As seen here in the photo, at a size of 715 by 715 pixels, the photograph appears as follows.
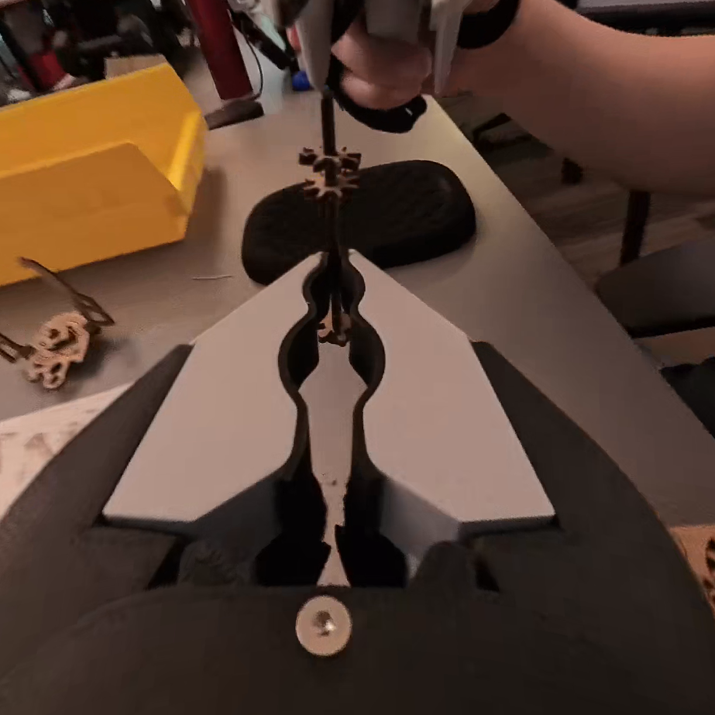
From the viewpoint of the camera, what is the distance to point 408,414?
0.270 feet

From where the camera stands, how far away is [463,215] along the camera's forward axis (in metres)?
0.34

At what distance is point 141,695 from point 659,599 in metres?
0.06

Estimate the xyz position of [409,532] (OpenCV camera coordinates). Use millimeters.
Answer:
(7, 25, 74)

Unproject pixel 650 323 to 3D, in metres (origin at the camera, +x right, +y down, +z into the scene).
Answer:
(0.244, -0.033, 0.404)

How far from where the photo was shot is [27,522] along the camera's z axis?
6.6 cm

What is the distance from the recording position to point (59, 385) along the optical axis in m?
0.31

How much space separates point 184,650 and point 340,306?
0.09 metres

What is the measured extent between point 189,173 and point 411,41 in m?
0.30

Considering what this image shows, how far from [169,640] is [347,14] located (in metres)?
0.17

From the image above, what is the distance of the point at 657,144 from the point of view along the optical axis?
0.29m

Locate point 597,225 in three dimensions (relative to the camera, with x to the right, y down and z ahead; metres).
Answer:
(0.709, -0.405, 1.389)

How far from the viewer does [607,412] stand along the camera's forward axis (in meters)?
0.24

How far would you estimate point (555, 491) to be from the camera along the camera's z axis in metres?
0.07

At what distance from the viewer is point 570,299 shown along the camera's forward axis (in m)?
0.29

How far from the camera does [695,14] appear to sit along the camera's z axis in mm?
481

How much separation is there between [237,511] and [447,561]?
29mm
